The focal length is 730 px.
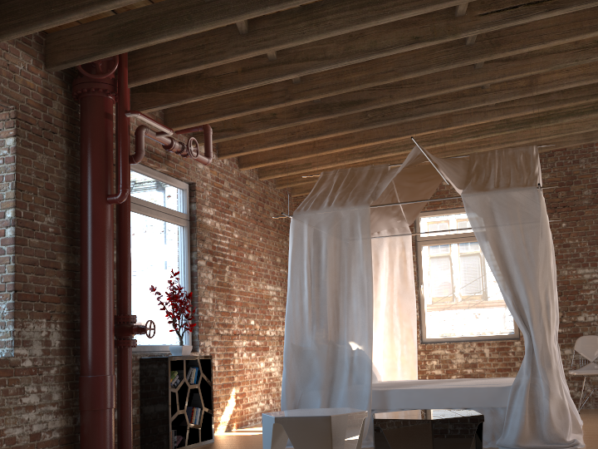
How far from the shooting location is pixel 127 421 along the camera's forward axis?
587cm

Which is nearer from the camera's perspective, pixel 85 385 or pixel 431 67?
pixel 85 385

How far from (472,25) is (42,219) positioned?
11.9 feet

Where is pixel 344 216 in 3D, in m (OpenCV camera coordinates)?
(0.41, -0.07, 6.62)

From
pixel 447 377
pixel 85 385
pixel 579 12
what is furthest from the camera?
pixel 447 377

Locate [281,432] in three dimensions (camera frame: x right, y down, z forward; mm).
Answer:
(-100, 1226, 4260)

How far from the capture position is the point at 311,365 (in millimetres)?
6483

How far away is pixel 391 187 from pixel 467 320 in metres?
2.88

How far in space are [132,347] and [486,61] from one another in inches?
163

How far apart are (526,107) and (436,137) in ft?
4.03

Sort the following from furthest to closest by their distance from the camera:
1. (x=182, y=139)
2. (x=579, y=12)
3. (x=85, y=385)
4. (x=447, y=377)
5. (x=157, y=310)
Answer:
(x=447, y=377), (x=182, y=139), (x=157, y=310), (x=579, y=12), (x=85, y=385)

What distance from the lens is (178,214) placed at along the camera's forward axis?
7.65m

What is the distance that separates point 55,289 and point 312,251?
88.8 inches

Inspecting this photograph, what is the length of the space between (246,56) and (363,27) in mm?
958

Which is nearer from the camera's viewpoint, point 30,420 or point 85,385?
point 30,420

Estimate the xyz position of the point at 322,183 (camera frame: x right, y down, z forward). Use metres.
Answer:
(0.24, -0.41, 7.47)

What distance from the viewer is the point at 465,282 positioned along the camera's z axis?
9727 millimetres

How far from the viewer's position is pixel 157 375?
6456 millimetres

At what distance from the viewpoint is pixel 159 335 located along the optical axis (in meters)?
7.09

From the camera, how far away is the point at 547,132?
894 cm

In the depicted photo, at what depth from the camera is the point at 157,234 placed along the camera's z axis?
7.24 meters

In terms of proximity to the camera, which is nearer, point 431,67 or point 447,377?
point 431,67

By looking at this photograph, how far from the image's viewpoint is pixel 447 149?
9344 mm
